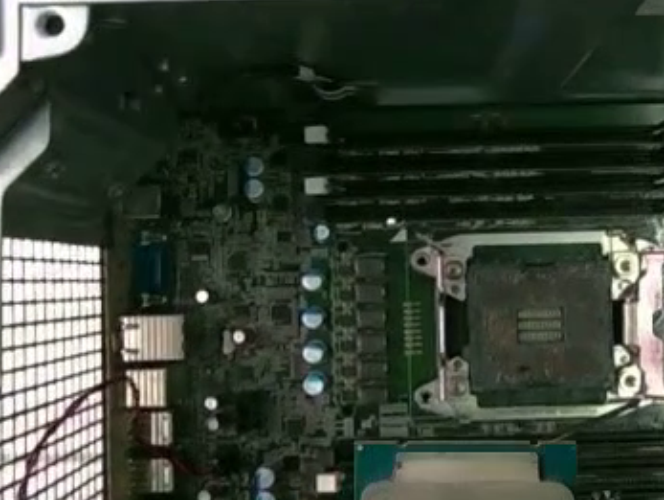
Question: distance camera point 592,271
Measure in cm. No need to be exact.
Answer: Depth: 30 centimeters.

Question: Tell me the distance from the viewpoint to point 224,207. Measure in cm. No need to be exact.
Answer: Maybe 32 centimeters.

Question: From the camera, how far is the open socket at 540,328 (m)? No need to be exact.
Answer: I'd estimate 0.30 meters.

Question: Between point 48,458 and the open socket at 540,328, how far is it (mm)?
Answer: Straight line: 185 millimeters.

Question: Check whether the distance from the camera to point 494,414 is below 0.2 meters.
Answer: no

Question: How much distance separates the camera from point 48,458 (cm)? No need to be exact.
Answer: Somewhere near 24 centimeters.

